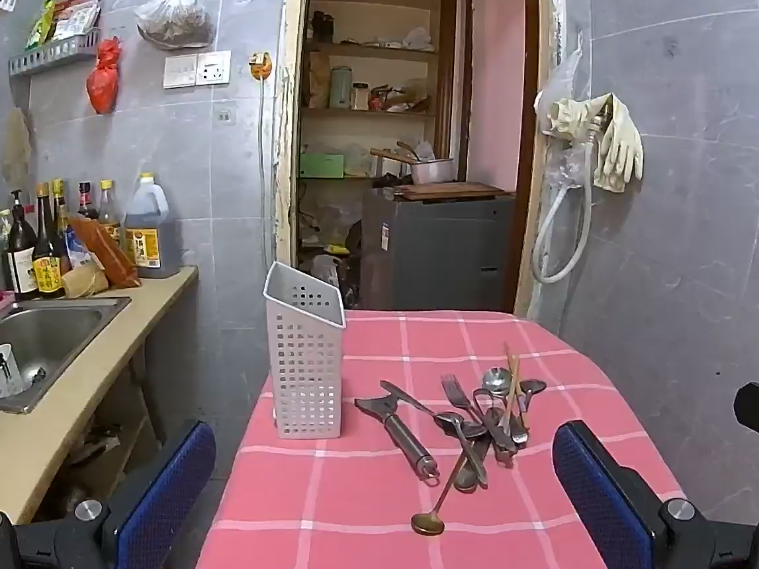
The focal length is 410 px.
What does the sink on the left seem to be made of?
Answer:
The sink seems to be made of metal, probably stainless steel.
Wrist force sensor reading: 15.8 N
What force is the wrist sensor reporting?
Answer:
The wrist sensor is reporting a force of 15.8 N.
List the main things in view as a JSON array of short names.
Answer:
["table", "checked tablecloth", "perforated basket", "spoons", "fork", "peeler", "sink", "counter", "bottles", "gloves", "hose", "shelves", "pot", "wall sockets"]
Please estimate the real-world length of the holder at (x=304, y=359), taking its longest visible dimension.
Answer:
19.2 cm
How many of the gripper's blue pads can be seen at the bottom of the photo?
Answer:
Two blue gripper pads can be seen.
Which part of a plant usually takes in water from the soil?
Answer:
The roots
